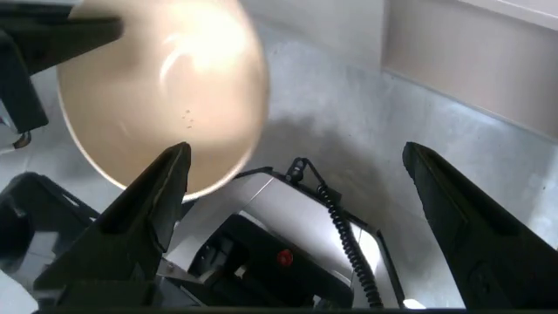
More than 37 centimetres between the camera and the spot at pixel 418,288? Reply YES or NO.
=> YES
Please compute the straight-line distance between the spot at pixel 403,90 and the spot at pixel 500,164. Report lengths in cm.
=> 25.1 centimetres
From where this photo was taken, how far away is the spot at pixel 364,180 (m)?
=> 0.682 metres
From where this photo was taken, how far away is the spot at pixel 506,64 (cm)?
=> 48.6 centimetres
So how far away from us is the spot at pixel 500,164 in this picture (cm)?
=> 58.9 centimetres
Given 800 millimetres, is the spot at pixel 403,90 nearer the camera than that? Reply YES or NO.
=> YES
